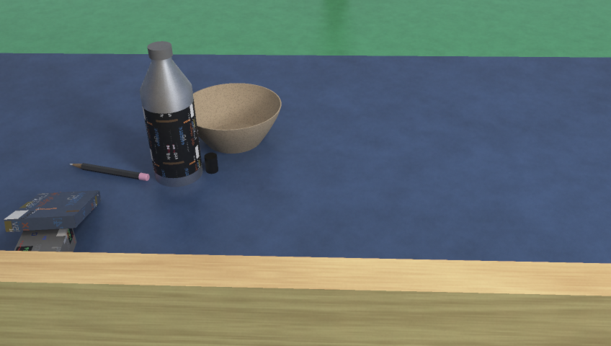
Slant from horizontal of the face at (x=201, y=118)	59 degrees
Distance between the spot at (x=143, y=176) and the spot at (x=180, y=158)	2.8 inches
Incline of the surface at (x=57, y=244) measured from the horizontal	0 degrees
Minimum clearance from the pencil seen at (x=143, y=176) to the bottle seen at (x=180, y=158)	0.3 inches
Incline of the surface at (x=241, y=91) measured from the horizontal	66 degrees
